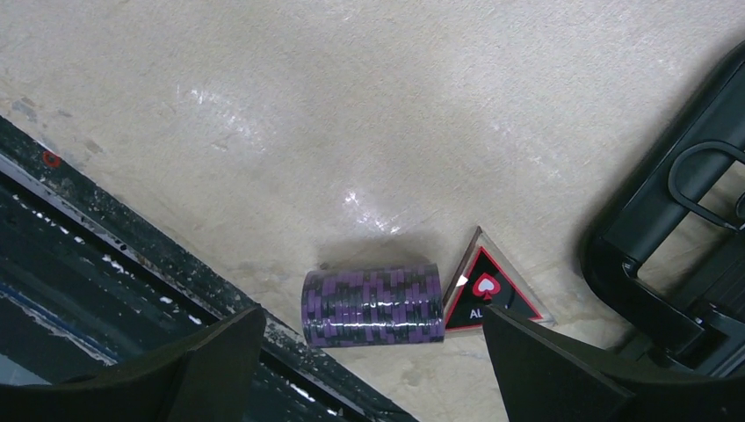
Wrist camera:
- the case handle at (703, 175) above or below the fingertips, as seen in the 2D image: above
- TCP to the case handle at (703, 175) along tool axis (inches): 1.7
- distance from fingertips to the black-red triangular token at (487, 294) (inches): 3.3
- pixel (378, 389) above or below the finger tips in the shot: below
